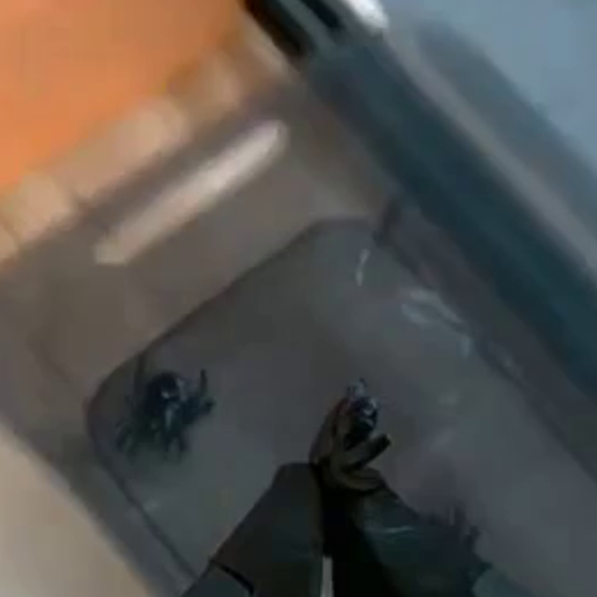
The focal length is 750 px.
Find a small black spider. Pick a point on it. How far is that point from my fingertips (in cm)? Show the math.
Where the fingertips would meet: at (340, 509), depth ≈ 10.9 cm
Small black spider: at (167, 402), depth ≈ 22.9 cm
Ahead = object depth - fingertip depth = 22.9 - 10.9 = 12.0 cm
Right of the fingertips ≈ -4.1 cm
Down from the fingertips ≈ -1.2 cm
Distance = √(ahead² + right² + down²) = √(12.0² + (-4.1)² + (-1.2)²) = 12.7 cm
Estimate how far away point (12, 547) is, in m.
0.22
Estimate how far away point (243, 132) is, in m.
0.25
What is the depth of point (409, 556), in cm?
7.7
